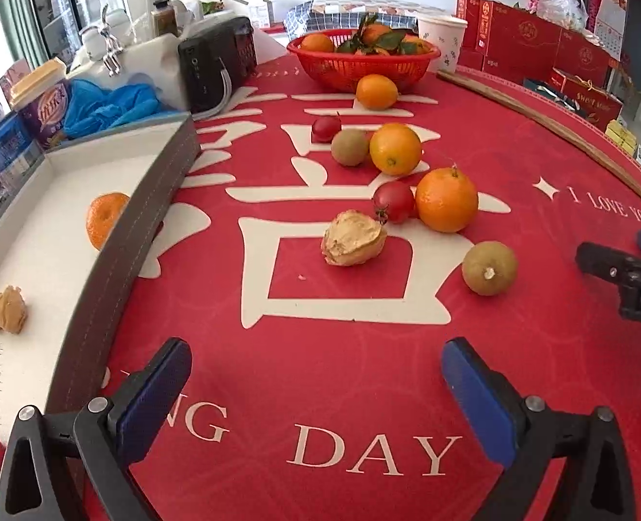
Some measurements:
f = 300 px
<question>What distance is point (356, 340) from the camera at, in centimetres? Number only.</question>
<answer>12.2</answer>
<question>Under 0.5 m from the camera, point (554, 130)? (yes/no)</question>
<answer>yes</answer>
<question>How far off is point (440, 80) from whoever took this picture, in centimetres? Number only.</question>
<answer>30.5</answer>
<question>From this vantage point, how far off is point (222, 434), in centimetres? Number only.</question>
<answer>9.9</answer>
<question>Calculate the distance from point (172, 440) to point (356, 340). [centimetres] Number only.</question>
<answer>9.1</answer>
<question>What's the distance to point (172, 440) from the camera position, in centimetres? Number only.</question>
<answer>9.6</answer>
